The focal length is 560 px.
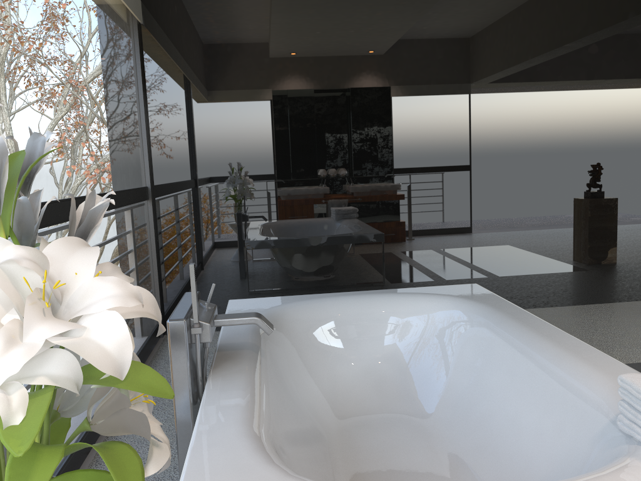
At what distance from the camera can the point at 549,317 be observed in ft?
13.2

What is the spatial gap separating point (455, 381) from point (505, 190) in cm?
211

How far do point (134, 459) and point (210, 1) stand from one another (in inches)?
145

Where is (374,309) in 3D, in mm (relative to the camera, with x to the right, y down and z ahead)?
(267, 370, 2770)

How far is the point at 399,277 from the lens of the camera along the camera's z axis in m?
4.16

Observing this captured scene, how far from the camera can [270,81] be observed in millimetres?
3901

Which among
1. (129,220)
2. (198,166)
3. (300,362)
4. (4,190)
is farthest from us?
(129,220)

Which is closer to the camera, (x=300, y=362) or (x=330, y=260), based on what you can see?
(x=300, y=362)

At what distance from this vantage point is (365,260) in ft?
13.5

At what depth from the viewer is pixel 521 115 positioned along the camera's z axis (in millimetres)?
4112

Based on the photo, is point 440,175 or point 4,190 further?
point 440,175

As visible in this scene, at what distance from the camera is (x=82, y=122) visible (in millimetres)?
8590

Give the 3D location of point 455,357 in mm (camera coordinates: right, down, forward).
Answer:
(617, 559, 2537)

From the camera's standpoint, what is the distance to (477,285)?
2.95m

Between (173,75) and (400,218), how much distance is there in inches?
74.8

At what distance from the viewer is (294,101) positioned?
3935mm

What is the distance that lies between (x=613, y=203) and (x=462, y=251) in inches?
48.9

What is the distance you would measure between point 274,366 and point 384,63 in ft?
8.34

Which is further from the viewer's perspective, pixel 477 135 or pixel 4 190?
pixel 477 135

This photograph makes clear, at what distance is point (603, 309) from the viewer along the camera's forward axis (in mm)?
4185

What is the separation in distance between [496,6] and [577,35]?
65cm

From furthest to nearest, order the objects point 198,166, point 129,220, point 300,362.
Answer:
point 129,220, point 198,166, point 300,362

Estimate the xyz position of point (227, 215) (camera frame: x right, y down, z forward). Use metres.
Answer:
(-0.67, -0.14, 3.99)
